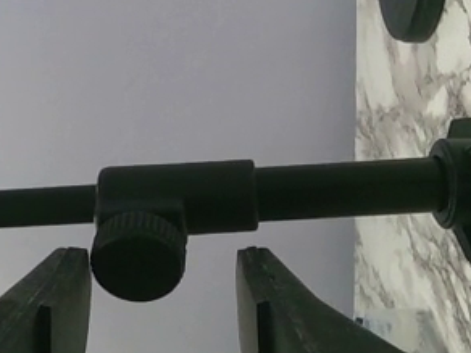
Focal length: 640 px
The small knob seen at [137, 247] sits 14.1 centimeters from the camera.
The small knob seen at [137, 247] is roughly 2.1 centimeters across.
